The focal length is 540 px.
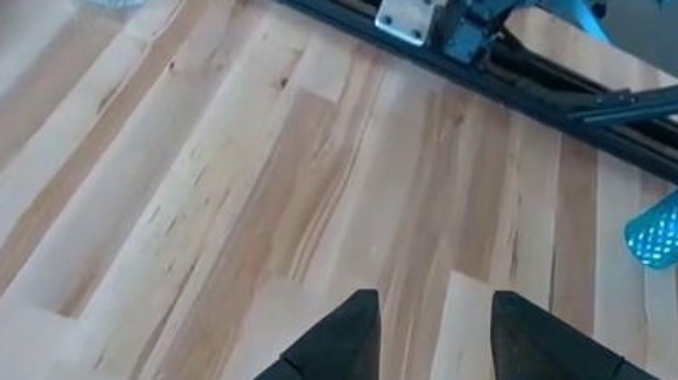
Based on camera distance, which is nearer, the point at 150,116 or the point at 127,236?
the point at 127,236

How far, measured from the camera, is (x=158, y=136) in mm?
412

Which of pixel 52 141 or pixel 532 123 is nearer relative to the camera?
pixel 52 141

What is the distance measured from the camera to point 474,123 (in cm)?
50.8

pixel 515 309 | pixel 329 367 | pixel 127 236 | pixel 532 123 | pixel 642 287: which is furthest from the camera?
pixel 532 123

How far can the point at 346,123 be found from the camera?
46.6cm

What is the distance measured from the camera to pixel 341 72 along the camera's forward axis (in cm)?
49.6

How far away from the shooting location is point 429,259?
0.416 m

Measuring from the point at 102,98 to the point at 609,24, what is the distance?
243.9cm

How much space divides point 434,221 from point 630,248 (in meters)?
0.200

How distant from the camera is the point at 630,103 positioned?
49.6 centimetres

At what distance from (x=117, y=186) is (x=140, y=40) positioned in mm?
138

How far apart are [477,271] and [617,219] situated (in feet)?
0.573

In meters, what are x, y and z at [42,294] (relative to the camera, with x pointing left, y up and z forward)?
(0.175, -0.063, 0.333)

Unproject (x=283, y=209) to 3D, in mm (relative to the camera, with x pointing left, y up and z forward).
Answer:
(40, -15, 406)

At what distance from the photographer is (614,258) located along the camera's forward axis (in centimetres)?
46.6

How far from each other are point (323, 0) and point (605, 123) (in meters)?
0.300

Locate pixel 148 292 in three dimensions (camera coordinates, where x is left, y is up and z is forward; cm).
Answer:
(11.9, -6.6, 34.9)

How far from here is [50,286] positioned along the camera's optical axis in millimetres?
337

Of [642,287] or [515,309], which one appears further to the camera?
[642,287]

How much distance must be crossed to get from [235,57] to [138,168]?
13.5 centimetres

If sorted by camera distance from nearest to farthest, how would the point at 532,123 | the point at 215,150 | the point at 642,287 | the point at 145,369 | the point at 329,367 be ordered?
the point at 329,367
the point at 145,369
the point at 215,150
the point at 642,287
the point at 532,123

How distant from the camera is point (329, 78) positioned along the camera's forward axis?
48.8 centimetres
